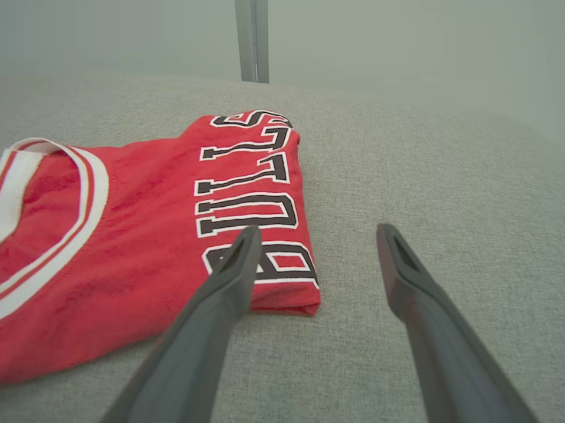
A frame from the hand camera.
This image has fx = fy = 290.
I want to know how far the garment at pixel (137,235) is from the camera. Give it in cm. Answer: Approximately 17.4 cm
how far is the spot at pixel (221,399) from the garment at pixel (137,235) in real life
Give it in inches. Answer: Approximately 4.0 in
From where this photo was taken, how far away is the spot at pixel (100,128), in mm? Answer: Approximately 309 mm
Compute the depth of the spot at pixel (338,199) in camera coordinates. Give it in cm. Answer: Approximately 23.6 cm
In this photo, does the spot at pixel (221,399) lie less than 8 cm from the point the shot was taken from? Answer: Nope
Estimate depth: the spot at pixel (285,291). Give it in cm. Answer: Approximately 15.7 cm
